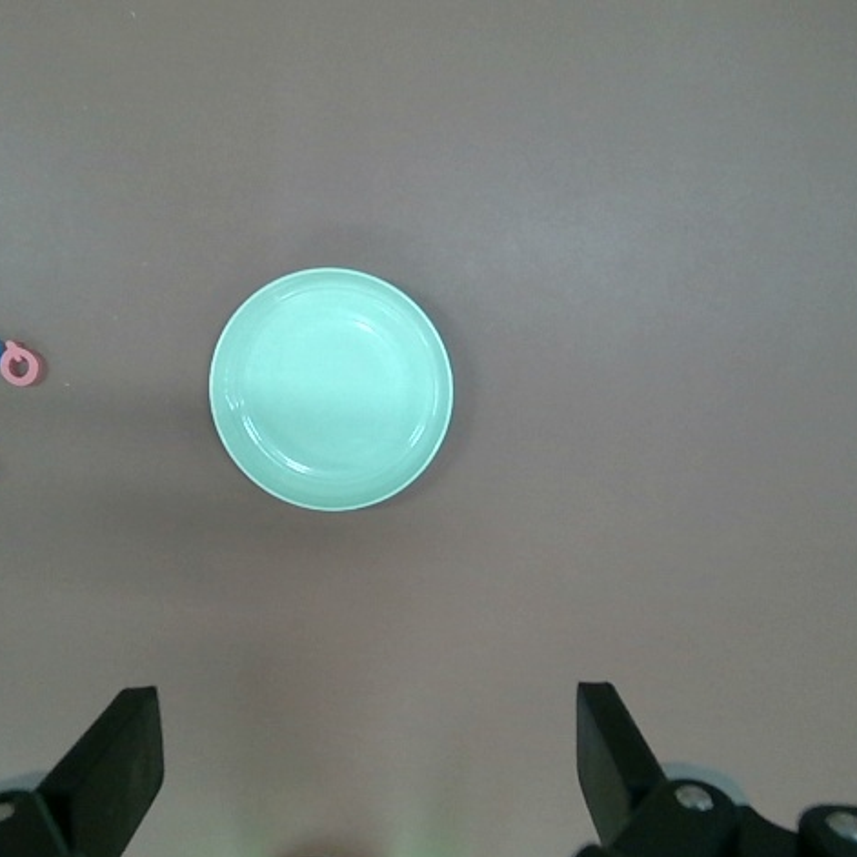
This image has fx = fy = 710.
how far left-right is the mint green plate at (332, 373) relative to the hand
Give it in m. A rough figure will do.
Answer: 0.05 meters to the left
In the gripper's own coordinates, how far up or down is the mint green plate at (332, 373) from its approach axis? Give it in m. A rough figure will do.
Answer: 0.06 meters up
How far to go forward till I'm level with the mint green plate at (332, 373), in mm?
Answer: 439 millimeters
